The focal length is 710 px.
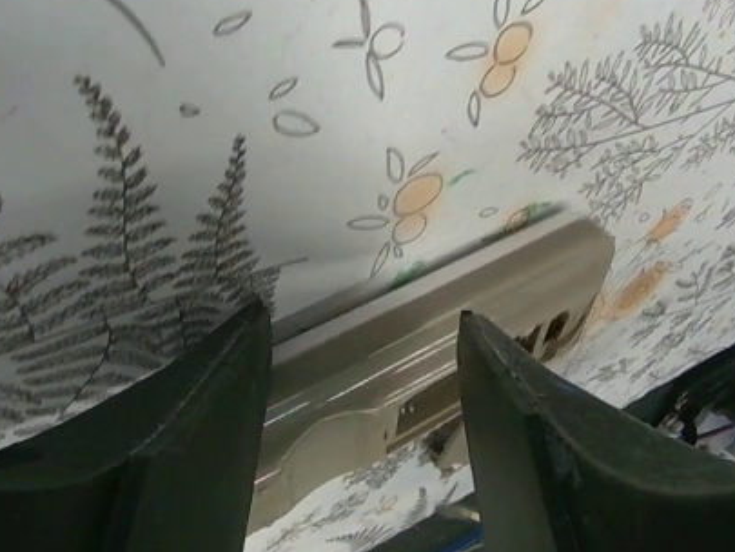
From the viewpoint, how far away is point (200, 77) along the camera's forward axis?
0.103 meters

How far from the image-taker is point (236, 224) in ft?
0.419

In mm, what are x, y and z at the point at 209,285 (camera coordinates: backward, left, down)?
(-135, 30, 2)

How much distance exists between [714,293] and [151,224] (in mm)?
302

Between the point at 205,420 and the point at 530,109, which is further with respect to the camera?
the point at 530,109

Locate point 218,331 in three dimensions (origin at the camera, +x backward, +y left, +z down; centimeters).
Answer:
(-12.7, 2.6, 1.0)

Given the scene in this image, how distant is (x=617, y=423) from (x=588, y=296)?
0.431ft

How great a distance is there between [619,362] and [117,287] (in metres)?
0.262

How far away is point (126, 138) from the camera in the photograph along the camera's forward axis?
0.103 metres

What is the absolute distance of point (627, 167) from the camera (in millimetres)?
200

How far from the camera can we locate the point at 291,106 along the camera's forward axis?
0.116 metres

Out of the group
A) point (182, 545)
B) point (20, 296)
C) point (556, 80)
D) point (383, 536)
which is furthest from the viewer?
point (383, 536)

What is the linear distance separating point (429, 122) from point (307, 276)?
0.041 m

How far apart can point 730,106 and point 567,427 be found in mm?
168

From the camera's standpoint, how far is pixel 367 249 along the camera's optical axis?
15.6 centimetres

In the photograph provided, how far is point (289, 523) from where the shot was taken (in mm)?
234

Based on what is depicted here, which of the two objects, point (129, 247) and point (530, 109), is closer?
point (129, 247)

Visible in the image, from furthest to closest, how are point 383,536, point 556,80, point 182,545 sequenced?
point 383,536 → point 556,80 → point 182,545

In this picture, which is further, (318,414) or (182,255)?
(318,414)

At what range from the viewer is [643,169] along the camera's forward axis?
0.206 meters

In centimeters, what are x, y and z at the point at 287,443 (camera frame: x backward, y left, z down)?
(-16.1, 1.8, 3.7)

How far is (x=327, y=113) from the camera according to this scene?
12.2 cm

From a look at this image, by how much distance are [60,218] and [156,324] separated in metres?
0.033
